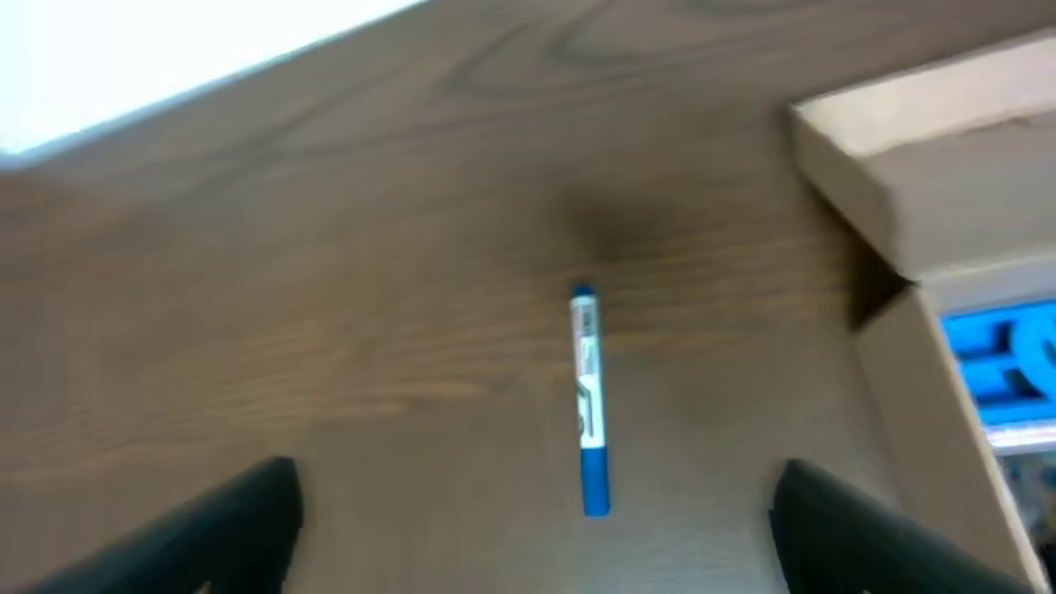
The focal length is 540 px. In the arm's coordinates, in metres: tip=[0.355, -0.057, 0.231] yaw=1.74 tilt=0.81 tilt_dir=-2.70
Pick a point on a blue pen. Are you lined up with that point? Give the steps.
Blue pen: pixel (588, 405)
Going straight down, the gripper lands at: (638, 477)
Gap right in the image ≈ -0.026 m
Gap up in the image ≈ 0.041 m
Image right, in the arm's axes = (cos(yaw), sin(yaw)) = (cos(1.74), sin(1.74)) = (-0.168, 0.986)
Image up, in the arm's axes = (-sin(yaw), cos(yaw)) = (-0.986, -0.168)
Move = gap right * image right + gap up * image up = -0.026 * (-0.168, 0.986) + 0.041 * (-0.986, -0.168) = (-0.036, -0.033) m
Goal = tip + move = (0.355, -0.057) + (-0.036, -0.033) = (0.319, -0.090) m
Length of the move = sqrt((-0.036)^2 + (-0.033)^2) = 0.049 m
Lined up (within 0.02 m)? 0.049 >= 0.02, so no
